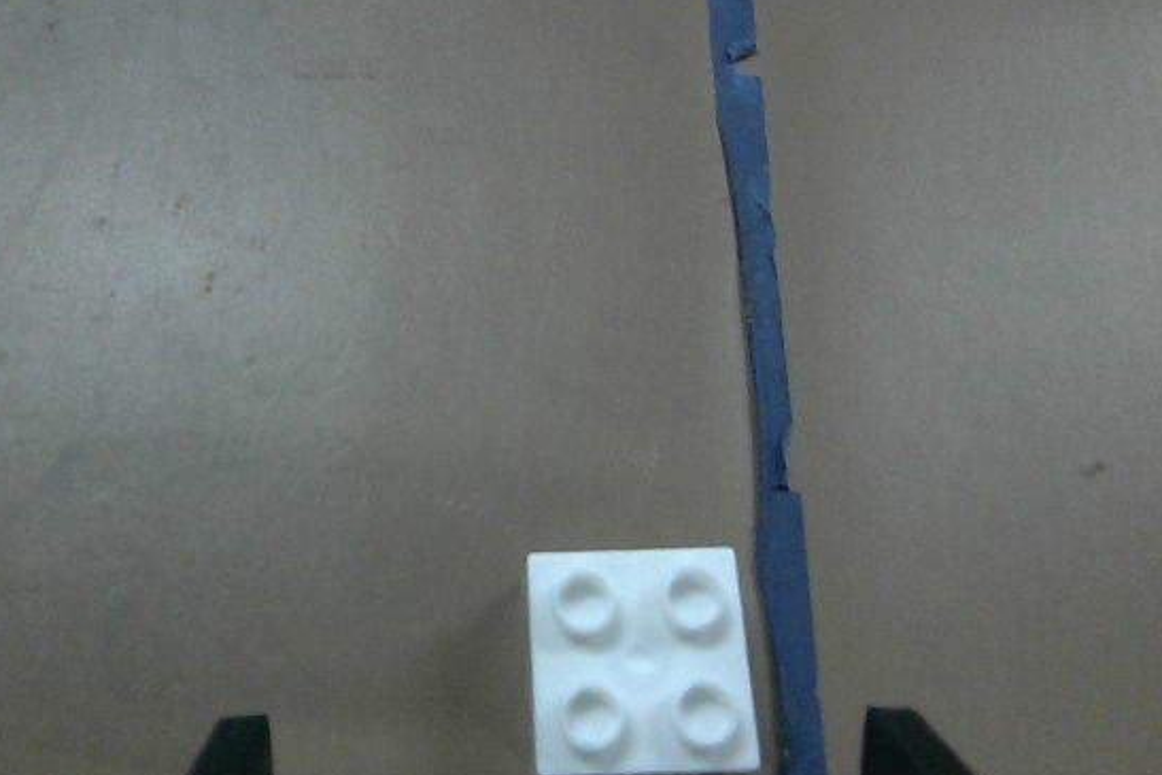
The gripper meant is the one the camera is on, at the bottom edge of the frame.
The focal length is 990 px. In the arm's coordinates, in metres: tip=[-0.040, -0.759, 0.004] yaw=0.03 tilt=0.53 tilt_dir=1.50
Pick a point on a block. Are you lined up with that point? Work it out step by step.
Block: pixel (642, 691)
Where the gripper would land: (561, 737)
Gap right in the picture ~ 0.009 m
Gap up in the picture ~ 0.005 m
Picture right, in the arm's axes = (cos(yaw), sin(yaw)) = (cos(0.03), sin(0.03)) = (1.000, 0.030)
Picture up, in the arm's axes = (-sin(yaw), cos(yaw)) = (-0.030, 1.000)
Move = gap right * picture right + gap up * picture up = 0.009 * (1.000, 0.030) + 0.005 * (-0.030, 1.000) = (0.009, 0.005) m
New position = tip + move = (-0.040, -0.759) + (0.009, 0.005) = (-0.031, -0.754) m
Distance to move = sqrt(0.009**2 + 0.005**2) = 0.010 m
Lined up (within 0.02 m)? 0.010 < 0.02, so yes
